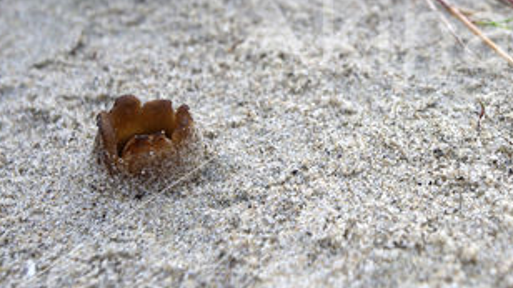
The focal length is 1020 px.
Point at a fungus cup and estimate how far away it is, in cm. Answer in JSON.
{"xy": [144, 135], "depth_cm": 22.5}
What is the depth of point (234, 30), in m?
0.264
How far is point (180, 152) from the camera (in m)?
0.224
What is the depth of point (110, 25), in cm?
26.7
